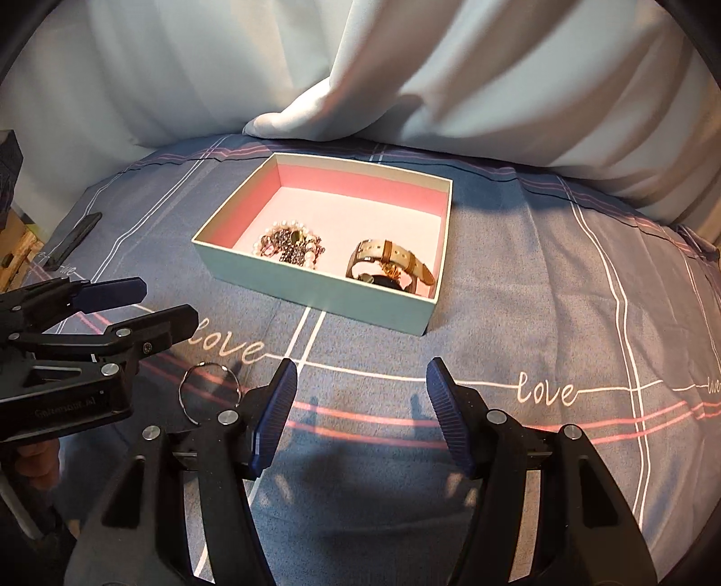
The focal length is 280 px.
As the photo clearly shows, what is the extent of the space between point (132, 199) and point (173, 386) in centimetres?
39.4

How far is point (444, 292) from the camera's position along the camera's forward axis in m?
0.225

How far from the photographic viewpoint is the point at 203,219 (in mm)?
288

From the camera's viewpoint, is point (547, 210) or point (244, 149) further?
point (244, 149)

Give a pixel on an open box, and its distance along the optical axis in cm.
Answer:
[316, 290], 19.8 cm

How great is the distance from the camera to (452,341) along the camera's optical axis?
0.196m

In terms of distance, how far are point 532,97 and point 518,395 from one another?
11.88 inches

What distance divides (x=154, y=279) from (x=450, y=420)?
29.0 centimetres

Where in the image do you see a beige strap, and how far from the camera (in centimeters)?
(400, 256), 18.1 centimeters

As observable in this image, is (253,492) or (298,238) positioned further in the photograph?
(298,238)

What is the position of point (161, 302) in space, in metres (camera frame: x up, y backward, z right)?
(-0.010, -0.213, -0.187)

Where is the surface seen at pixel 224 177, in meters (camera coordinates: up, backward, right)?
(0.167, -0.347, -0.197)

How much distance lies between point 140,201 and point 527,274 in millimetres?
551

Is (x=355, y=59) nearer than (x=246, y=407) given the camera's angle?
No

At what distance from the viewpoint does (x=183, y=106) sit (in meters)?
0.355

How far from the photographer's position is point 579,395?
158 millimetres

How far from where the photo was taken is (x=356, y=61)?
0.186 metres

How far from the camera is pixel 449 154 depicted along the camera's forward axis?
35.0 centimetres

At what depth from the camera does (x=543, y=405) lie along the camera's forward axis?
6.26 inches
